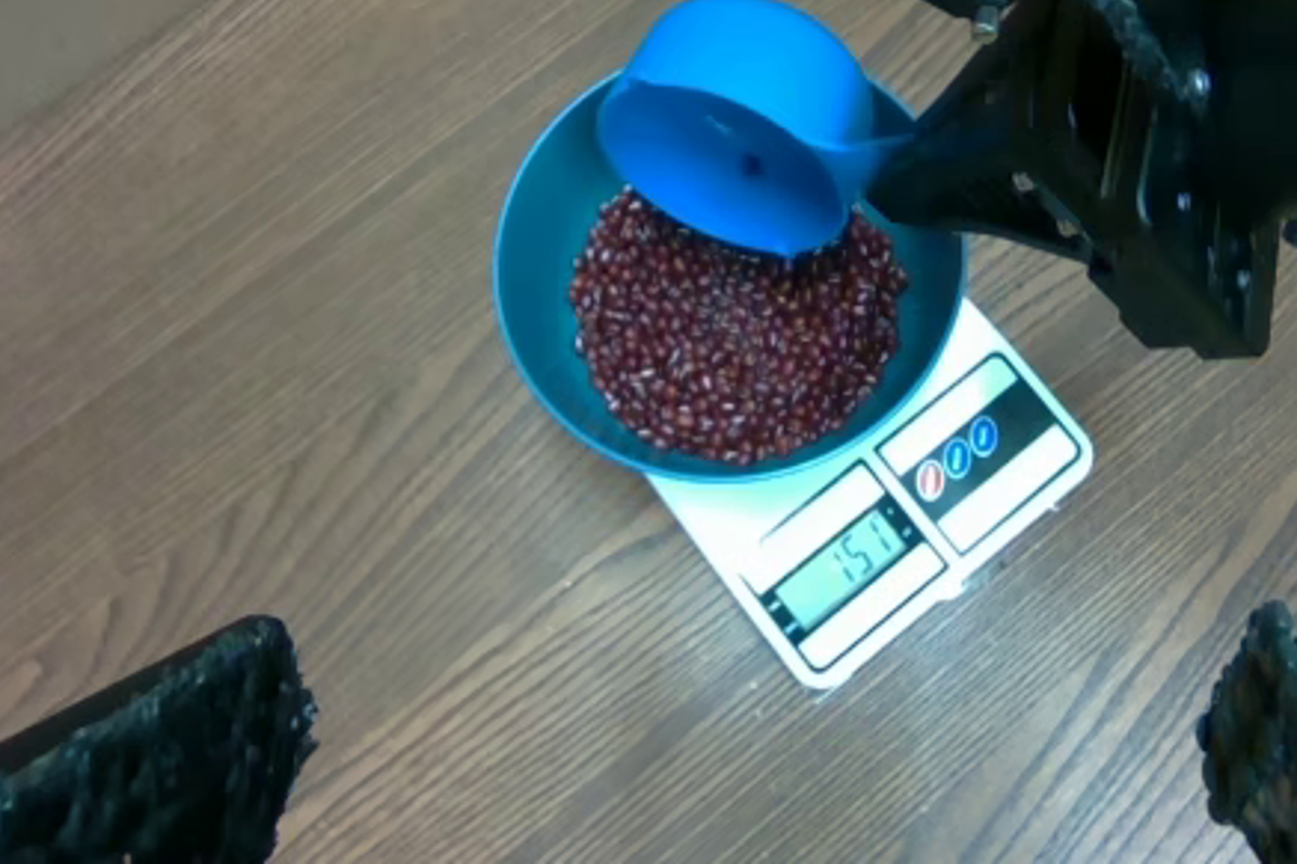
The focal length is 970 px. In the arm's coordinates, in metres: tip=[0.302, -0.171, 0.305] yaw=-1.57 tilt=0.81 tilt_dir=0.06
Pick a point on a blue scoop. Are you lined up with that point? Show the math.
Blue scoop: at (743, 138)
Where the gripper would land if lowered vertically: (813, 683)
Gap right in the image ≈ -0.018 m
Gap up in the image ≈ 0.155 m
Image right, in the arm's axes = (cos(yaw), sin(yaw)) = (cos(-1.57), sin(-1.57)) = (0.001, -1.000)
Image up, in the arm's axes = (-sin(yaw), cos(yaw)) = (1.000, 0.001)
Move = gap right × image right + gap up × image up = -0.018 × (0.001, -1.000) + 0.155 × (1.000, 0.001) = (0.155, 0.018) m
Goal = tip + move = (0.302, -0.171) + (0.155, 0.018) = (0.457, -0.153) m
Distance to move = √(0.155² + 0.018²) = 0.156 m
Lined up (within 0.02 m)? 0.156 ≥ 0.02, so no
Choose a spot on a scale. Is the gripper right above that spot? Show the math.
Scale: at (847, 541)
Where the gripper would land if lowered vertically: (813, 683)
Gap right in the image ≈ 0.014 m
Gap up in the image ≈ 0.054 m
Image right, in the arm's axes = (cos(yaw), sin(yaw)) = (cos(-1.57), sin(-1.57)) = (0.001, -1.000)
Image up, in the arm's axes = (-sin(yaw), cos(yaw)) = (1.000, 0.001)
Move = gap right × image right + gap up × image up = 0.014 × (0.001, -1.000) + 0.054 × (1.000, 0.001) = (0.054, -0.014) m
Goal = tip + move = (0.302, -0.171) + (0.054, -0.014) = (0.356, -0.185) m
Distance to move = √(0.054² + (-0.014)²) = 0.056 m
Lined up (within 0.02 m)? 0.056 ≥ 0.02, so no
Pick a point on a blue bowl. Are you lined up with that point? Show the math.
Blue bowl: at (565, 182)
Where the gripper would land if lowered vertically: (813, 683)
Gap right in the image ≈ -0.094 m
Gap up in the image ≈ 0.181 m
Image right, in the arm's axes = (cos(yaw), sin(yaw)) = (cos(-1.57), sin(-1.57)) = (0.001, -1.000)
Image up, in the arm's axes = (-sin(yaw), cos(yaw)) = (1.000, 0.001)
Move = gap right × image right + gap up × image up = -0.094 × (0.001, -1.000) + 0.181 × (1.000, 0.001) = (0.181, 0.094) m
Goal = tip + move = (0.302, -0.171) + (0.181, 0.094) = (0.483, -0.077) m
Distance to move = √(0.181² + 0.094²) = 0.204 m
Lined up (within 0.02 m)? 0.204 ≥ 0.02, so no
